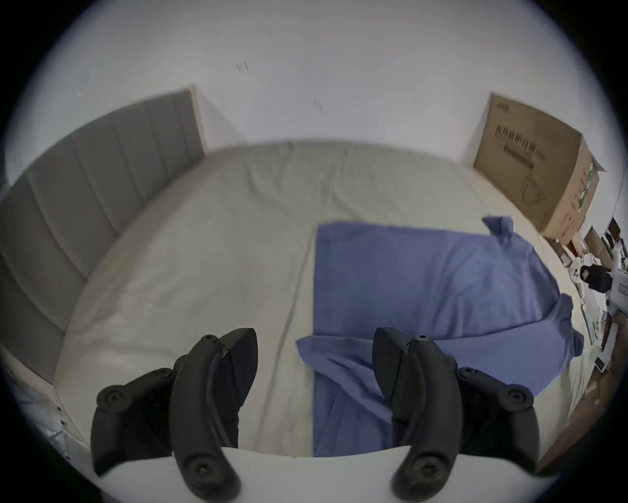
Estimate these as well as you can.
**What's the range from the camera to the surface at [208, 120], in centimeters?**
68.3 cm

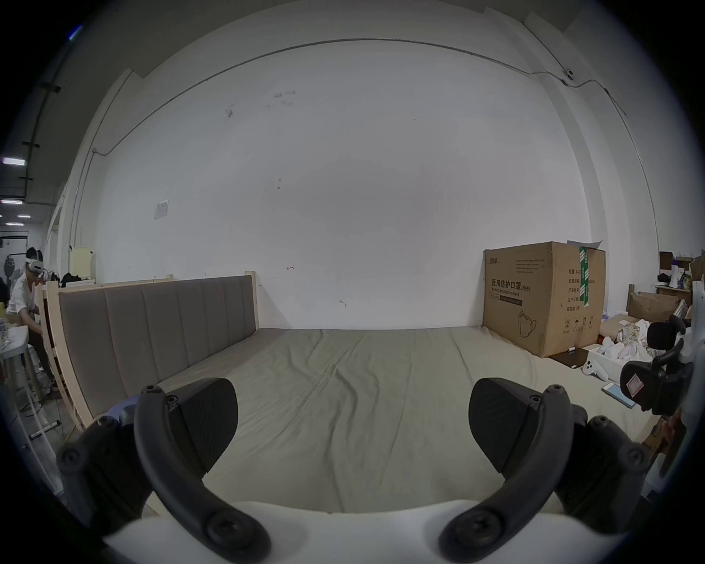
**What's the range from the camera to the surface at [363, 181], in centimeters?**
122.4 cm

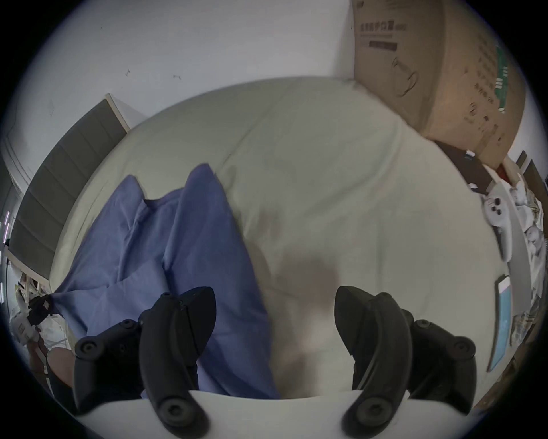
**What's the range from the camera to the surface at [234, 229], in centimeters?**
16.8 cm

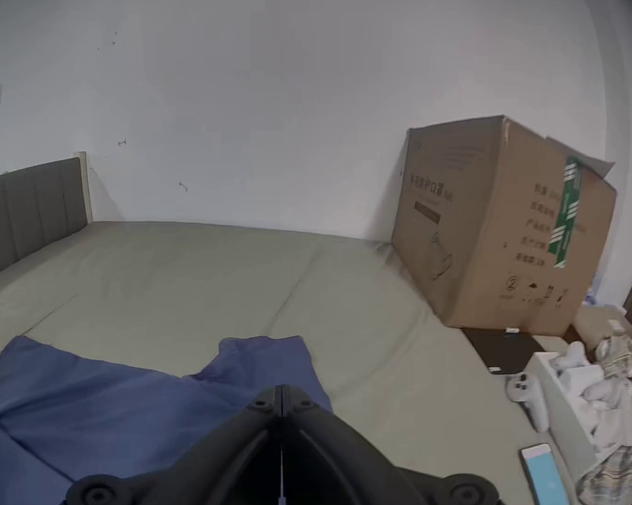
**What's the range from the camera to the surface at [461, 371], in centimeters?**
44.0 cm

